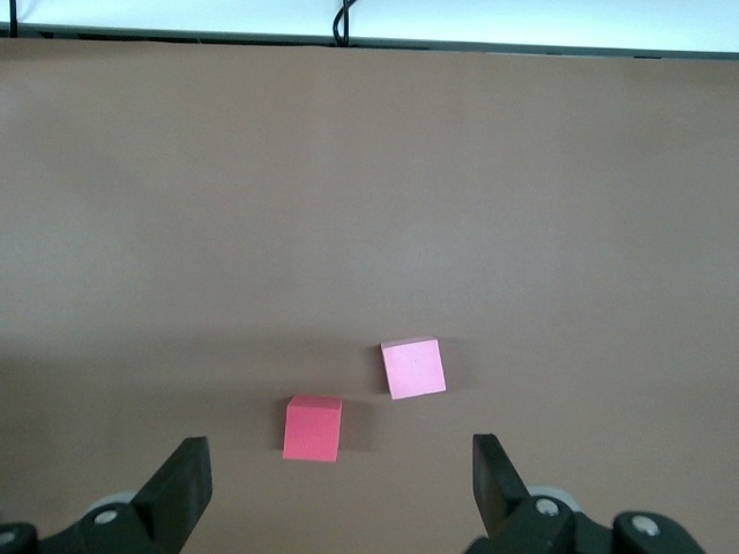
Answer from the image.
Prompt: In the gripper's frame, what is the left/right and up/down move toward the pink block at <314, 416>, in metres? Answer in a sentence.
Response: The sideways and vertical offset from the gripper's axis to the pink block at <314, 416> is 0.051 m left and 0.133 m down.

